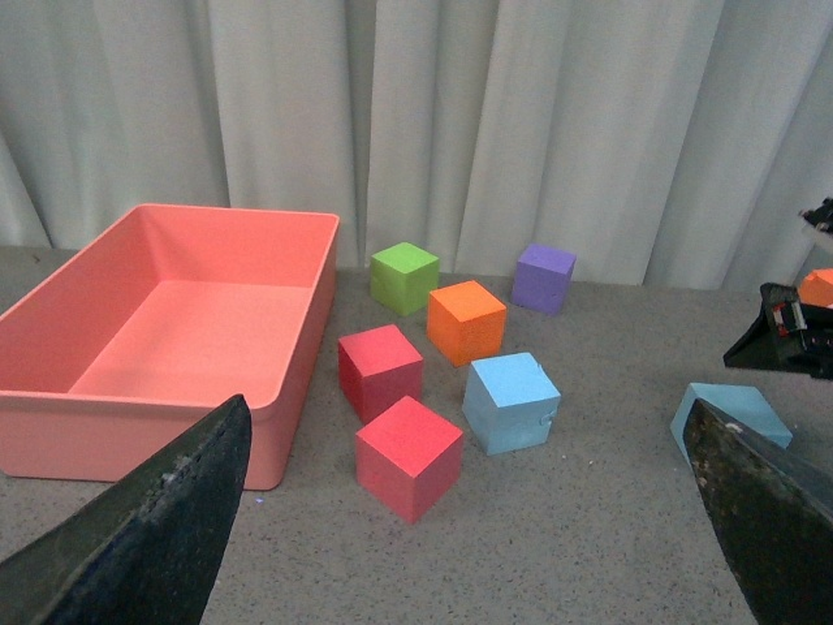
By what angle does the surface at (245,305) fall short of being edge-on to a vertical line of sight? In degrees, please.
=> roughly 90 degrees
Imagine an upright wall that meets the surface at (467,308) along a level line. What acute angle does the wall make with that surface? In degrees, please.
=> roughly 87 degrees
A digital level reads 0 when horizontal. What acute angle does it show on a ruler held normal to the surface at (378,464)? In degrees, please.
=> roughly 1 degree
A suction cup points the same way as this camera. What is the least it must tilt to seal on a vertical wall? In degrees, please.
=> roughly 32 degrees
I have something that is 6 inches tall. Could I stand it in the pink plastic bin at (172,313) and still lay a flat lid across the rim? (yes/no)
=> no
